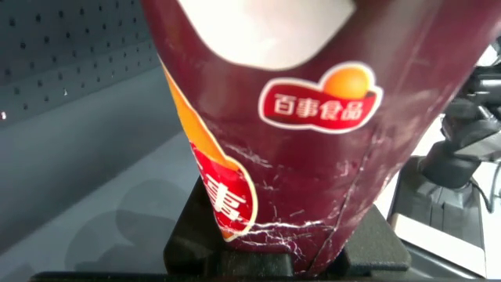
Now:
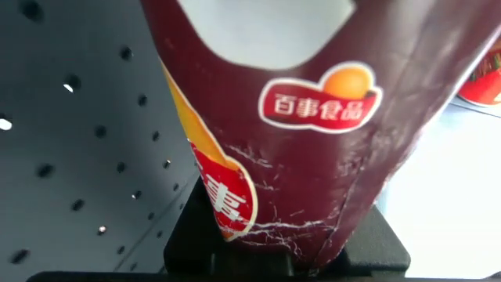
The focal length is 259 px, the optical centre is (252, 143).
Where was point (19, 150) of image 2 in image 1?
out of view
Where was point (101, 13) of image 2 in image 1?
out of view
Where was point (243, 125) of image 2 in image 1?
on the gripper
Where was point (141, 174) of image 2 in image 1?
[90, 20]
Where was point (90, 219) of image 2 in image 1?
[65, 22]
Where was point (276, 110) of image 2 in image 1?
moved
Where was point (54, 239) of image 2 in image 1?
[51, 18]
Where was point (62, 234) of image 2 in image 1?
[54, 19]
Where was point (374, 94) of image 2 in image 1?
on the gripper
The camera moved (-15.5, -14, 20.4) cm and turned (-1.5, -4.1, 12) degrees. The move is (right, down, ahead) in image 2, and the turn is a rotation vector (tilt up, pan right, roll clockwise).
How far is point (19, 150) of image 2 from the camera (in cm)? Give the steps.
In image 1: out of view, so can't triangulate
Estimated depth ≈ 8.1 cm
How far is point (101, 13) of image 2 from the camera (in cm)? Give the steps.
In image 1: out of view, so can't triangulate
Estimated depth ≈ 9.4 cm
